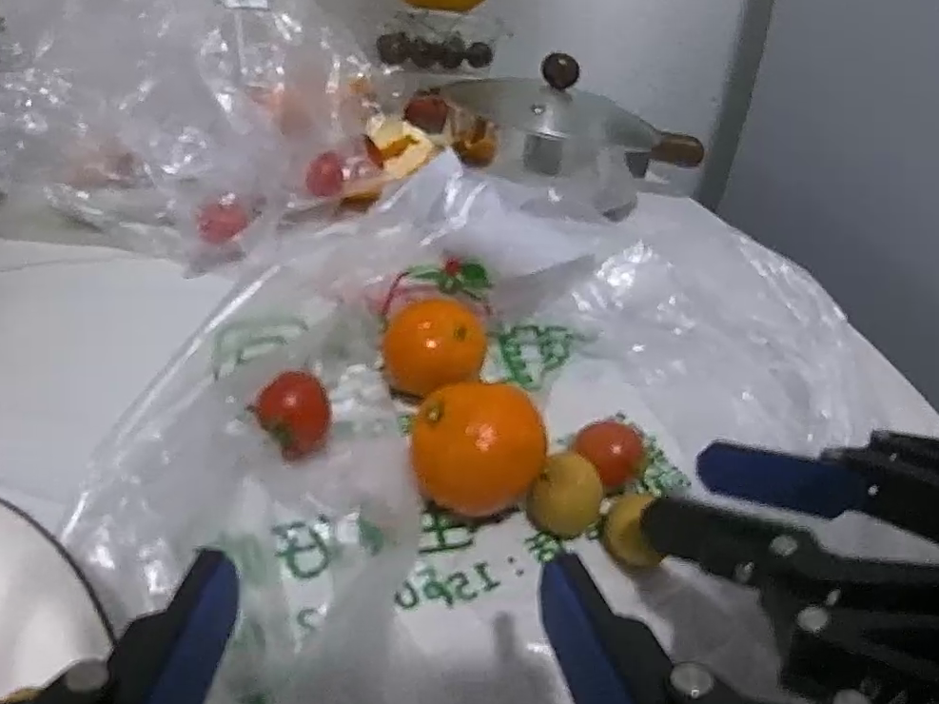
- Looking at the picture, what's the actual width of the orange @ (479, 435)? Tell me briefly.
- The breadth of the orange @ (479, 435) is about 1.7 inches.
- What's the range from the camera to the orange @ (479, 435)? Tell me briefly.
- From the viewpoint of this photo, the orange @ (479, 435) is 6.8 inches away.
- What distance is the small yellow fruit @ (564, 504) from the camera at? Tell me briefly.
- The small yellow fruit @ (564, 504) sits 7.0 inches from the camera.
